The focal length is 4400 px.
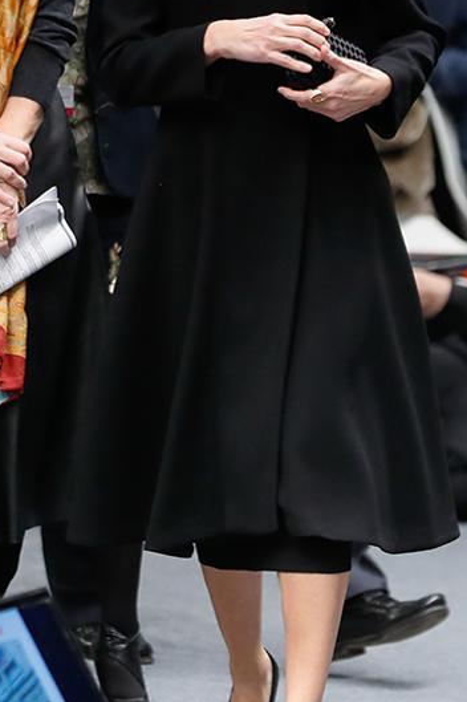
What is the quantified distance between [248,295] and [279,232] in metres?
0.09

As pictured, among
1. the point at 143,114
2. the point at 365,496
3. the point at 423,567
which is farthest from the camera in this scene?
the point at 423,567

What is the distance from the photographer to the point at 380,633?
6.94 metres

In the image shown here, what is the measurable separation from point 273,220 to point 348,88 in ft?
0.79

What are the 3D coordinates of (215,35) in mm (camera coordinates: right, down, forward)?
(-22, -384, 5340)

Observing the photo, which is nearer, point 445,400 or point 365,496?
point 365,496

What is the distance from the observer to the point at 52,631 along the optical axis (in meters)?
4.22

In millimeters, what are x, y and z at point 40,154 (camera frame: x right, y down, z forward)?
(-275, -280, 6269)

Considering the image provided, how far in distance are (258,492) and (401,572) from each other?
3484 mm

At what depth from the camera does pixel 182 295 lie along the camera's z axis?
5563mm

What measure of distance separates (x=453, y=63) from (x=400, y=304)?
5.32 meters

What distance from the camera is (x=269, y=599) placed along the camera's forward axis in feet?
27.2

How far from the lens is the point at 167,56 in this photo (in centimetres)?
542

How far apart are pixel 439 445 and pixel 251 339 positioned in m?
0.34

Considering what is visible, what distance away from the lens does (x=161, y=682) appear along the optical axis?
697 centimetres

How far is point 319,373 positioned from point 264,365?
0.23ft

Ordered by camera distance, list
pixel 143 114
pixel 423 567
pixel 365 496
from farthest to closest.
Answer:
pixel 423 567 → pixel 143 114 → pixel 365 496

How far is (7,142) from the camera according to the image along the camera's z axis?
19.8ft

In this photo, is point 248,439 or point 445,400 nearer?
point 248,439

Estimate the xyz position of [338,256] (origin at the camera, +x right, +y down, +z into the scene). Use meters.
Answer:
(0.13, -0.12, 5.47)

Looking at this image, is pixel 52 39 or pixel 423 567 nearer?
pixel 52 39

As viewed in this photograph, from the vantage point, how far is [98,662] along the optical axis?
655 centimetres

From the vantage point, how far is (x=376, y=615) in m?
6.98
